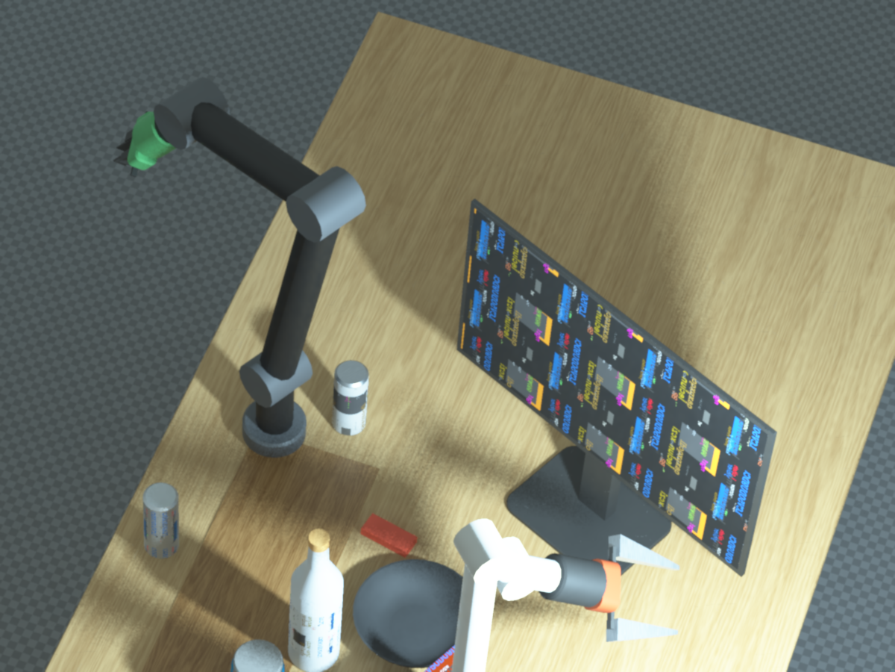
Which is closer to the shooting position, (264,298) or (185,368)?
(264,298)

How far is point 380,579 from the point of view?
5145 mm

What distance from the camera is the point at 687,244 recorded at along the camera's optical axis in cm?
561.4

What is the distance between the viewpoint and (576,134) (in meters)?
5.75

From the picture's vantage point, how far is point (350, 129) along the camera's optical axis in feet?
18.78

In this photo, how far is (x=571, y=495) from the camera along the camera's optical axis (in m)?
5.28

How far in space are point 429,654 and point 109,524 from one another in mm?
1381

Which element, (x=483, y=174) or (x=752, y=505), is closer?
(x=752, y=505)

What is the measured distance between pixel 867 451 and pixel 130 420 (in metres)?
1.41

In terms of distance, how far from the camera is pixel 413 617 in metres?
5.14

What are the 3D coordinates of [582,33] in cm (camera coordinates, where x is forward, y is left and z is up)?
(715.2, -28.4, 63.2)

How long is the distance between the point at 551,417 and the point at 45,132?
6.748 ft

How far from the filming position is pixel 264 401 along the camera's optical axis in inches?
204.46

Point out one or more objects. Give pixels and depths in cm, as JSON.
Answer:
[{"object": "block", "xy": [388, 535], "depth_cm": 521.0}]

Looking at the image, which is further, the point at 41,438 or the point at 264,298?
the point at 41,438

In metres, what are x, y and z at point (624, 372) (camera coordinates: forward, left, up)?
(4.944, -0.256, -0.052)

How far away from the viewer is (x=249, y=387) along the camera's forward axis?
204.98 inches

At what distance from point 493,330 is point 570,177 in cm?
61.2
